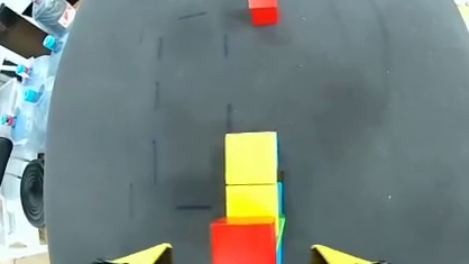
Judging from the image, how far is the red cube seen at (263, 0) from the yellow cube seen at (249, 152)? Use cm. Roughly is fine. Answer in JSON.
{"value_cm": 19}
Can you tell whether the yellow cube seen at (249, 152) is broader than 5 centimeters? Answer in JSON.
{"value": false}
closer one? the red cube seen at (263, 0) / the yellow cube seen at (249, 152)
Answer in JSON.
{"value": "yellow cube"}
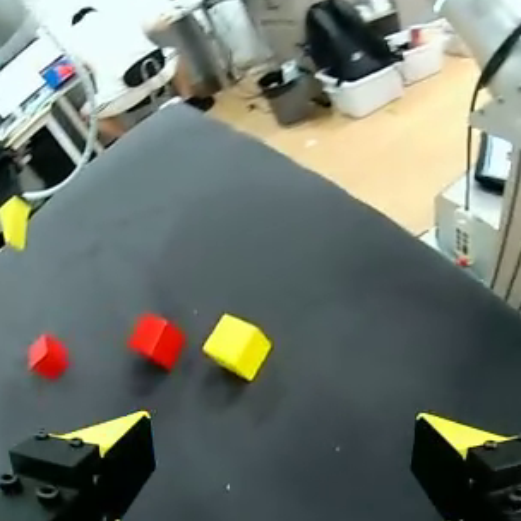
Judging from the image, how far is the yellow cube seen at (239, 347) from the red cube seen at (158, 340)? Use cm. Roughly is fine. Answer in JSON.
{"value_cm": 7}
